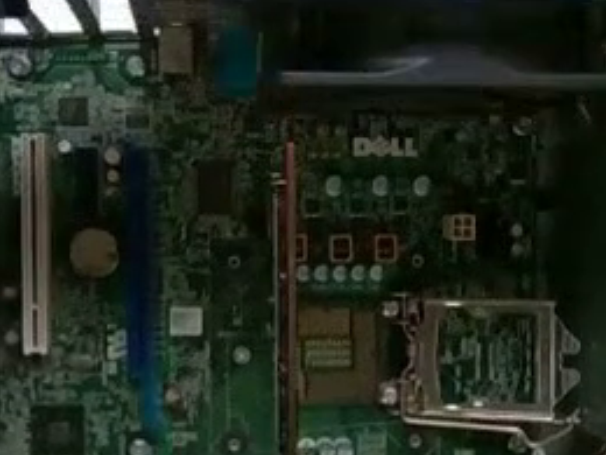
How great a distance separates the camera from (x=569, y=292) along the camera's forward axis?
37.7 centimetres

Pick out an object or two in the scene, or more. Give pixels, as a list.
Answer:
- ram (287, 327)

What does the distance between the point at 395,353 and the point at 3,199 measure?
17.0 cm

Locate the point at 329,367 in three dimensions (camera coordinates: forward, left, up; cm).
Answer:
(37.8, -1.0, -5.7)

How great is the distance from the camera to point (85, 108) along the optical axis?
0.362 meters

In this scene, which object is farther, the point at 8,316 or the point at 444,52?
the point at 8,316

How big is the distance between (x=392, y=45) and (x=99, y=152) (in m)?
0.163

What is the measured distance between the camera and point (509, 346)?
1.273 feet

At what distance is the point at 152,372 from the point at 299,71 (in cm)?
17.6

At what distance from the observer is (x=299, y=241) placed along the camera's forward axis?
1.218 feet

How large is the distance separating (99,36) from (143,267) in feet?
0.307

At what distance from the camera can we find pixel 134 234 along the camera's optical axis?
0.364m

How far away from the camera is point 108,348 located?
367mm

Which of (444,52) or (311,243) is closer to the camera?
(444,52)

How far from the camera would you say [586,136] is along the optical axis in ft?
1.194

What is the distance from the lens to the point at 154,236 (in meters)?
0.368

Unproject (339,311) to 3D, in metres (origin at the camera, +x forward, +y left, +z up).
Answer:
(0.376, -0.014, -0.034)
